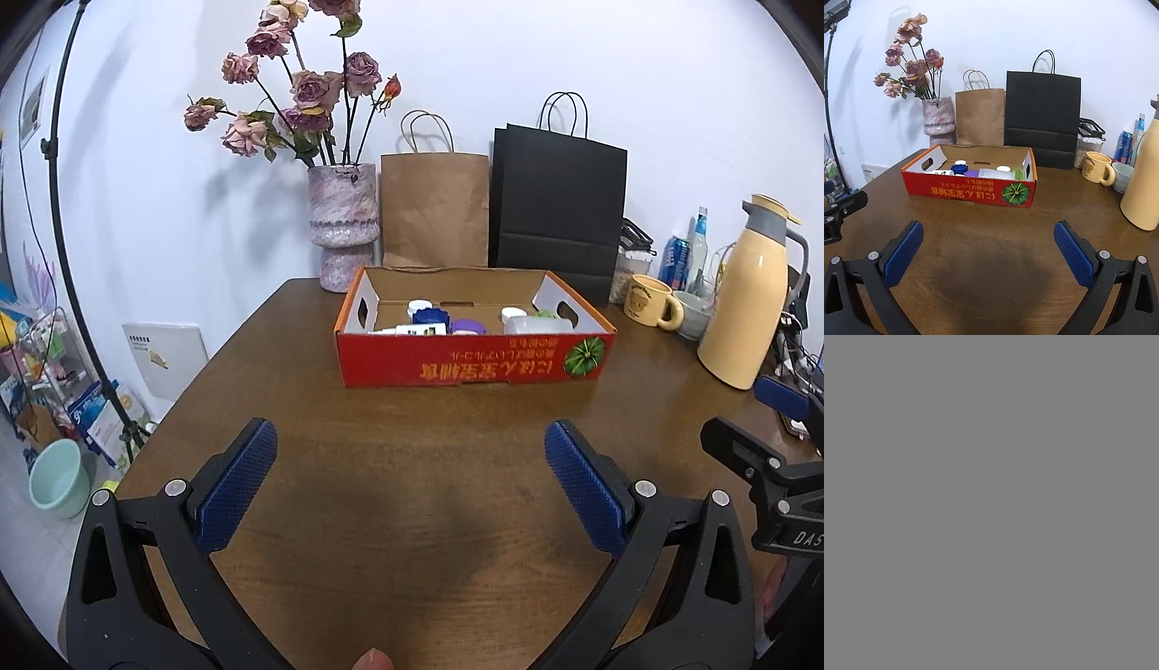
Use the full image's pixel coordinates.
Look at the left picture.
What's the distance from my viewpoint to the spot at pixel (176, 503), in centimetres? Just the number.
5.3
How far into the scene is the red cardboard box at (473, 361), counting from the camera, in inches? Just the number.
13.0
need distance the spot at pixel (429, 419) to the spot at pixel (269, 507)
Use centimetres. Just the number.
17.3
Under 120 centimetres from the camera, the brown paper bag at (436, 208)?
yes
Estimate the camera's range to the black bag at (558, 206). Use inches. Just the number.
19.3
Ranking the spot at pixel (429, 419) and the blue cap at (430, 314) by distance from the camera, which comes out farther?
blue cap at (430, 314)
